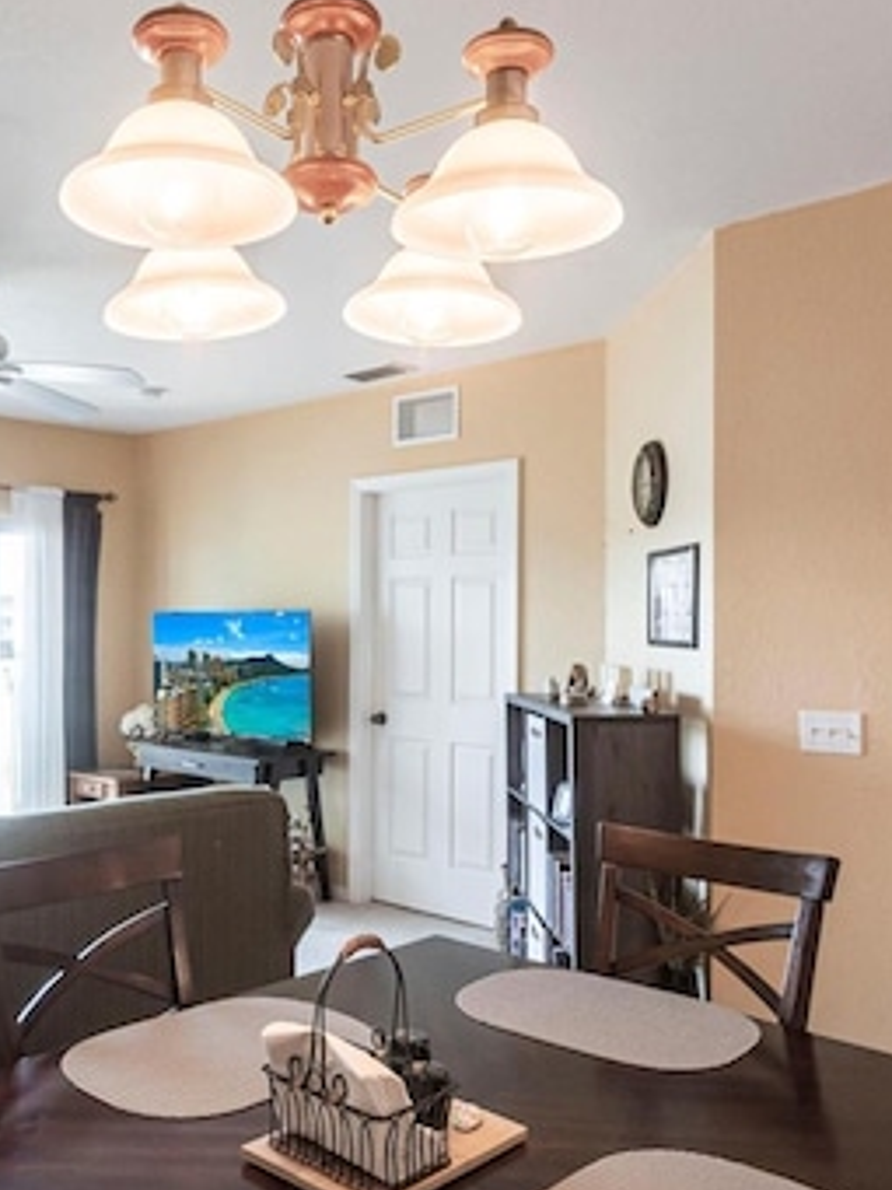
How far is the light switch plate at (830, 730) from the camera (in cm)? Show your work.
Endpoints: (797, 732), (865, 732)
Actual size ≈ 18.7 cm
Size in the image = 865 - 797 = 68 px
Focal length ≈ 1070 px
Depth = focal length * actual size / size in the image = 1070 * 18.7 / 68 = 294.2 cm
